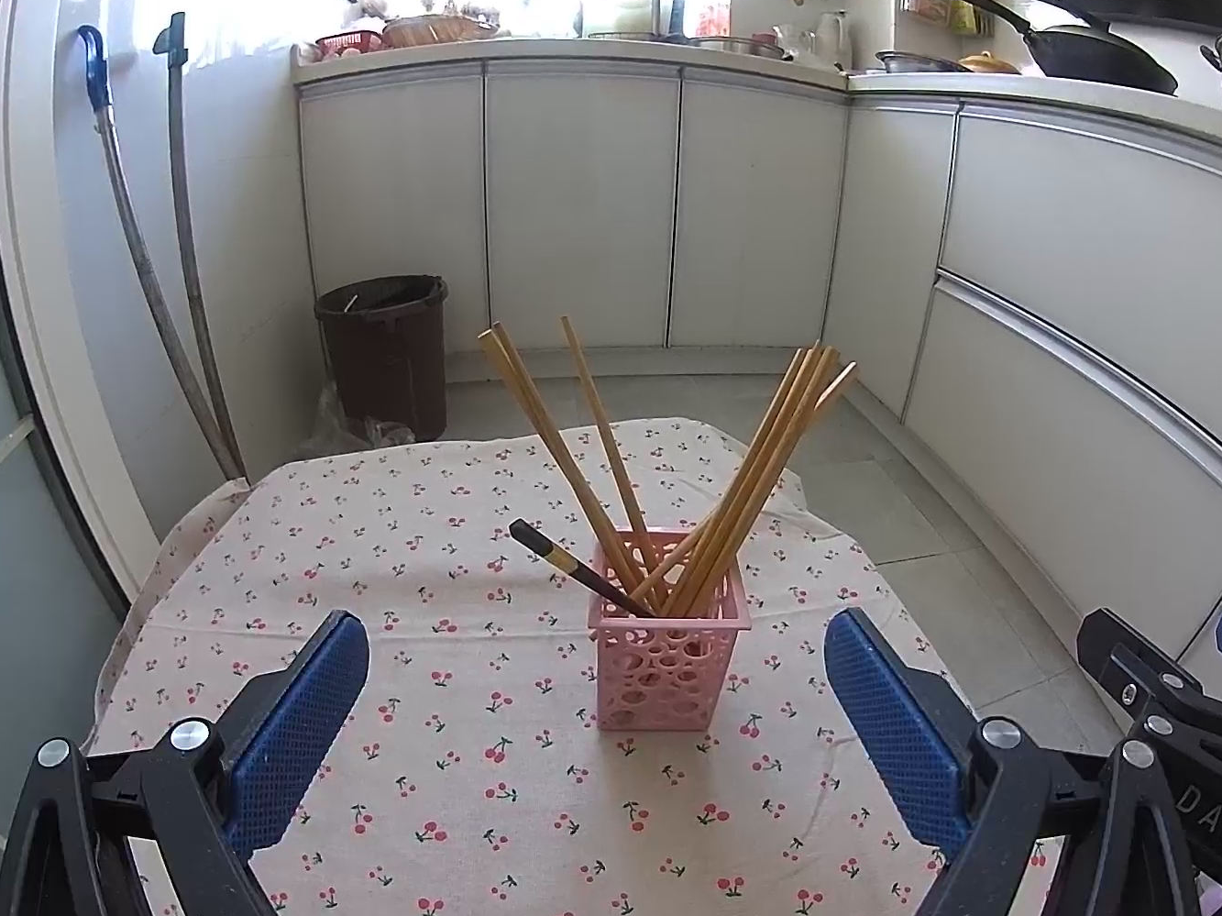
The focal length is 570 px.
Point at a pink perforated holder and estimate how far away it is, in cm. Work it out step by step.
Location: (663, 670)
Opposite edges: (597, 658), (735, 644)
Size in the image = sqrt((735 - 597)^2 + (658 - 644)^2) = 139 px
True size ≈ 7.0 cm
Distance = focal length * true size / size in the image = 570 * 7.0 / 139 = 28.7 cm
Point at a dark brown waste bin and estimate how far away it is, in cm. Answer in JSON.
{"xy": [382, 326], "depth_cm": 90.7}
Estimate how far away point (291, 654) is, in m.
0.342
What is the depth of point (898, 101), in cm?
84.9
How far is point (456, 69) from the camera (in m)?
0.911
